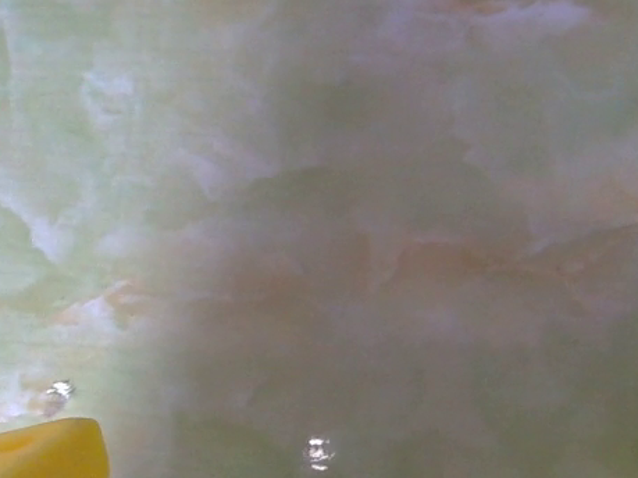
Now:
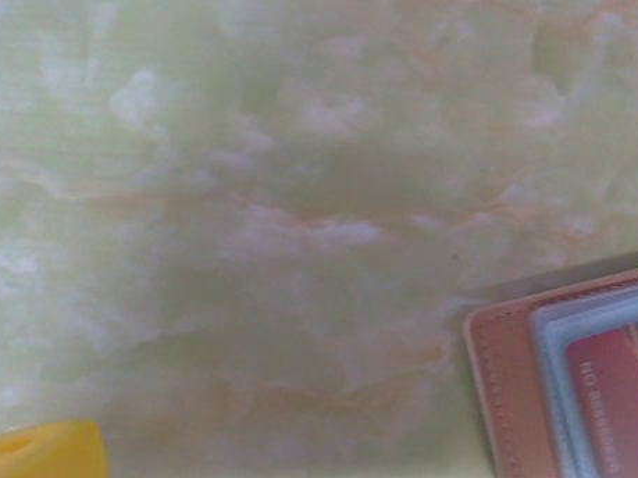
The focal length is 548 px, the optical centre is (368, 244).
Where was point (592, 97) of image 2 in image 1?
out of view
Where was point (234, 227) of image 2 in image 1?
[372, 20]
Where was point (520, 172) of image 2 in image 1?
out of view
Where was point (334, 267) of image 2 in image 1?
[515, 70]
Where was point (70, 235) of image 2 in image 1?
[168, 45]
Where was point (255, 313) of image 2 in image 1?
[401, 139]
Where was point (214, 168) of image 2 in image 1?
out of view
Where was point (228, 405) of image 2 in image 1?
[366, 263]
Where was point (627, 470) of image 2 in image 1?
out of view
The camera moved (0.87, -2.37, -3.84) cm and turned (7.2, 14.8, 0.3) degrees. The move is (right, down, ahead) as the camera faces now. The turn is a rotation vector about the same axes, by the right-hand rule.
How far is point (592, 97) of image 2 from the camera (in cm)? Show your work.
Same point in image 1: out of view, so can't triangulate
Depth ≈ 14.8 cm
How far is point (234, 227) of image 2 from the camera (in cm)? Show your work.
Same point in image 1: (372, 20)
Lens distortion: small
Corrected for the turn = (372, 20) rotated by (-7.2, -14.8, -0.3) degrees = (229, 92)
Disparity in y = 92 − 227 = -135 px
Pixels from centre = 92 − 244 = -152 px
Depth = (focal length × move down − pixels from centre × move ahead) ÷ disparity = (548 × (-2.37) − (-152) × (-3.84)) ÷ (-135) = (-1298.76 − 583.68) ÷ (-135) = -1882.44 ÷ (-135) = 13.9 cm
